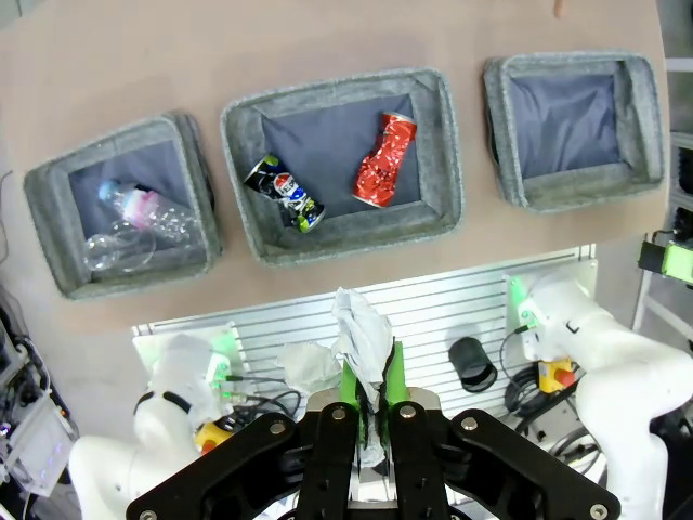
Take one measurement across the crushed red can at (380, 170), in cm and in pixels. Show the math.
True span ≈ 12.2 cm
Opposite edges: (369, 202), (400, 115)
Span in pixels = sqrt((400 - 369)^2 + (202 - 115)^2) = 92 px
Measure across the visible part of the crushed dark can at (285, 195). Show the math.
True span ≈ 11.2 cm
Opposite edges: (255, 165), (315, 225)
Span in pixels = sqrt((315 - 255)^2 + (225 - 165)^2) = 85 px
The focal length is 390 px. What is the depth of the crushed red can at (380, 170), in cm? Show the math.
Depth = focal length * true span / span in pixels = 390 * 12.2 / 92 = 51.7 cm
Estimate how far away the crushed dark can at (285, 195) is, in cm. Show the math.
Depth = focal length * true span / span in pixels = 390 * 11.2 / 85 = 51.4 cm
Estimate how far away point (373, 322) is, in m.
0.14
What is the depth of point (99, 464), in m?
0.45
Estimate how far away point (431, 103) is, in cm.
49.5
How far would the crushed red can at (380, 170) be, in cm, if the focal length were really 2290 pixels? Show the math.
Depth = focal length * true span / span in pixels = 2290 * 12.2 / 92 = 303.7 cm
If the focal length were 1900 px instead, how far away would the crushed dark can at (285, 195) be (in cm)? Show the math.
Depth = focal length * true span / span in pixels = 1900 * 11.2 / 85 = 250.4 cm
